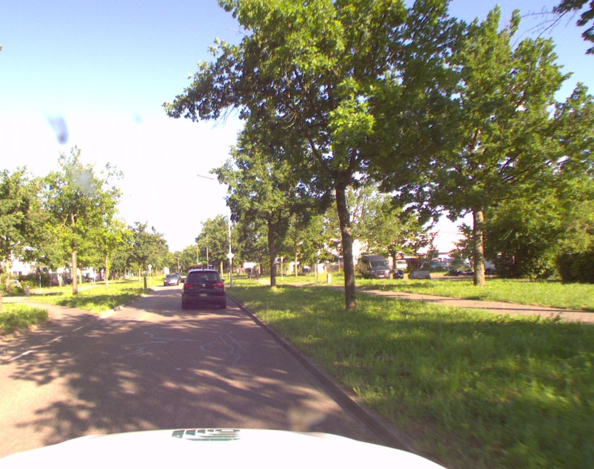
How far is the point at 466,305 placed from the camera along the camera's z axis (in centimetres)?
1363

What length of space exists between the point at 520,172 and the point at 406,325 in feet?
37.1

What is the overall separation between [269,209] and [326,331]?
13.5 metres

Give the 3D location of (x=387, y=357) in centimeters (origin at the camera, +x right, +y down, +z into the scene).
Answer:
(118, 171, 618)

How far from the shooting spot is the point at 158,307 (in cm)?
1788

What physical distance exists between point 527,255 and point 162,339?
2806cm

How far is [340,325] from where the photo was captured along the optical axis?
954 cm

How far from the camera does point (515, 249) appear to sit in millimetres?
30390

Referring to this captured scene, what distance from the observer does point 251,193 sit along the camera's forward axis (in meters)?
23.4

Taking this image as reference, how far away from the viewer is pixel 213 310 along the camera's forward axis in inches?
630

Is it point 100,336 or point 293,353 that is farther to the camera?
point 100,336

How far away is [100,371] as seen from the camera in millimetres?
5837

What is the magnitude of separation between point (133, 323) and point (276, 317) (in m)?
4.41

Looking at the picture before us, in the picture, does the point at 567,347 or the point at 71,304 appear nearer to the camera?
the point at 567,347

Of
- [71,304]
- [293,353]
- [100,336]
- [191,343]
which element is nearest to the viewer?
[293,353]

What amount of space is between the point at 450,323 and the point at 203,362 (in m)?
5.30

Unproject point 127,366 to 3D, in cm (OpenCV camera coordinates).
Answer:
(-278, 214, 628)

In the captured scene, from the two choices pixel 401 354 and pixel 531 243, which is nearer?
pixel 401 354

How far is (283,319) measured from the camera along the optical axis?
35.8 feet

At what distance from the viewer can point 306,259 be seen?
68868mm

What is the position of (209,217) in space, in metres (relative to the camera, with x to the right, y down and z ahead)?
(-17.26, -3.29, 78.60)

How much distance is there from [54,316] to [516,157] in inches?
769

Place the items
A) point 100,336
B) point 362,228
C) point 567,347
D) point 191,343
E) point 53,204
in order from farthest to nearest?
point 362,228
point 53,204
point 100,336
point 191,343
point 567,347
